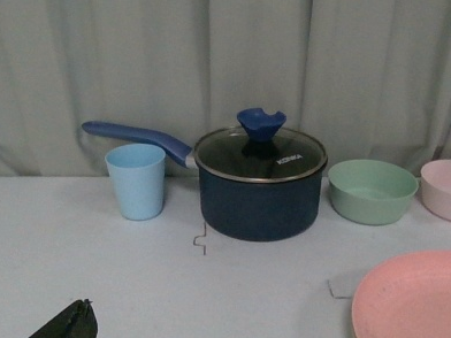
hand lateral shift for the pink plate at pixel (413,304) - right by 6.8 inches
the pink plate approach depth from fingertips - 10.5 inches
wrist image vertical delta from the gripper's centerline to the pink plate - down by 9.5 inches
